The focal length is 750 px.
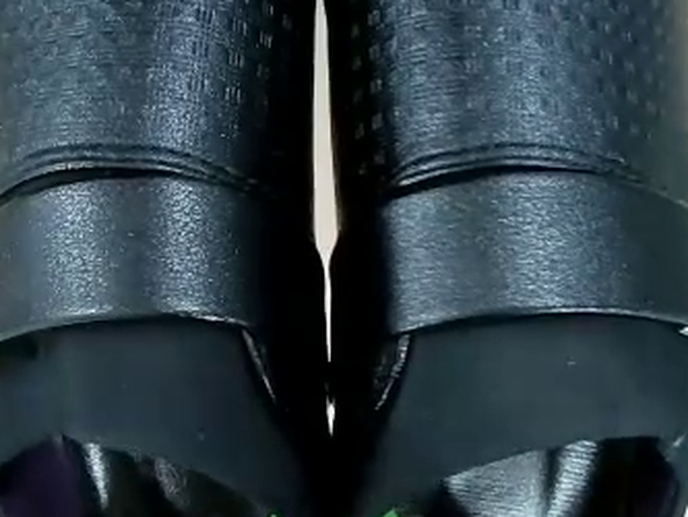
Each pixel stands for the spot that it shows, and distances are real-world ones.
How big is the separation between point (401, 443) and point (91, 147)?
0.204 feet

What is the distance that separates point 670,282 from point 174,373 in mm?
73

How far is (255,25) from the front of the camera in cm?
11.7

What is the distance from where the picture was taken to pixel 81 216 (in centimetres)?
10.2

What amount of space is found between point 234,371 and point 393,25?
0.195 ft

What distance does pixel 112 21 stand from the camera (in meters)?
0.109

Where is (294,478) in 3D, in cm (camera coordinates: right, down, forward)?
(-0.7, 3.3, 10.8)

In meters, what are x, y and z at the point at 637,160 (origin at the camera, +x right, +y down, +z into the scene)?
(0.045, -0.015, 0.110)

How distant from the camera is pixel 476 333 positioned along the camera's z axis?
103 millimetres

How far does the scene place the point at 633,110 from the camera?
4.36 inches

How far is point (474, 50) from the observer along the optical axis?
0.110 metres

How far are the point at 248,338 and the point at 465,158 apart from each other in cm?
4.1

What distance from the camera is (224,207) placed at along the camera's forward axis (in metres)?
0.108

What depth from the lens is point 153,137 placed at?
10.7 centimetres

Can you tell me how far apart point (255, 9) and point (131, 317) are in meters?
0.054

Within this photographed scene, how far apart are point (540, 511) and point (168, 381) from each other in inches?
2.64

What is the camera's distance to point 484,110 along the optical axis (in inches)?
4.28

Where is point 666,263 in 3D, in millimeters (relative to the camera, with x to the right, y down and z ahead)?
(48, 1, 106)
